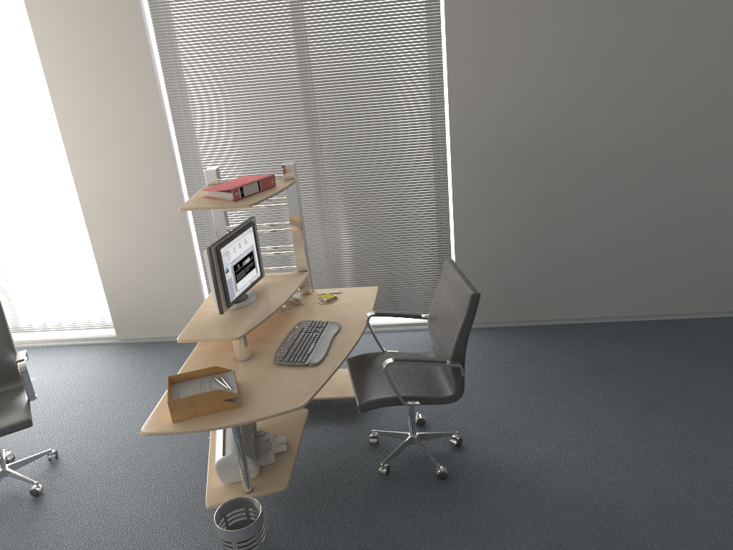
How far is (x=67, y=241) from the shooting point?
5017mm

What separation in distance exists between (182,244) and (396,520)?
275cm

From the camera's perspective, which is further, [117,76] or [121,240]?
[121,240]

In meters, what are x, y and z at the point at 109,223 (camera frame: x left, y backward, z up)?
(1.97, -4.86, 0.39)

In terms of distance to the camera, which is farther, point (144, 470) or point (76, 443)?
point (76, 443)

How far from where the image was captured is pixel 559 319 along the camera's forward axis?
4.87 m

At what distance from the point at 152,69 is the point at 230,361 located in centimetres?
229

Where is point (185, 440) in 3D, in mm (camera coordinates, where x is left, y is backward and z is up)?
(1125, -3935, -1023)

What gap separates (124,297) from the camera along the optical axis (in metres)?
5.10

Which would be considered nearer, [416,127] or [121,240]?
[416,127]

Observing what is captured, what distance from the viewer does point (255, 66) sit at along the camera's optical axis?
4384 millimetres

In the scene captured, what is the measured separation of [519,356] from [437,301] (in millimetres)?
1290

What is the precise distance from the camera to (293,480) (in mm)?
3501

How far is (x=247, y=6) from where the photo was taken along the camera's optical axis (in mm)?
4236

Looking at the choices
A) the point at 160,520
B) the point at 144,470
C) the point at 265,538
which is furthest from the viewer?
the point at 144,470

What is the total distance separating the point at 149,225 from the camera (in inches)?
191

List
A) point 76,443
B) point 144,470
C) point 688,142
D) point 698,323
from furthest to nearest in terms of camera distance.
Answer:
point 698,323 → point 688,142 → point 76,443 → point 144,470

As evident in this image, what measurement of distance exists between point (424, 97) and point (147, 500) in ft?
10.0

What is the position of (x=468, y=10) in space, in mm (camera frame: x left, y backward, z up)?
(-655, -4073, 1697)

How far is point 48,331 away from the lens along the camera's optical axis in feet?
17.9

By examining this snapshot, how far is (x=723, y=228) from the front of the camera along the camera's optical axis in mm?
4493

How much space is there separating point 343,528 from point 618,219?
2.88 metres

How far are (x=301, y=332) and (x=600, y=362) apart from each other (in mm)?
2130
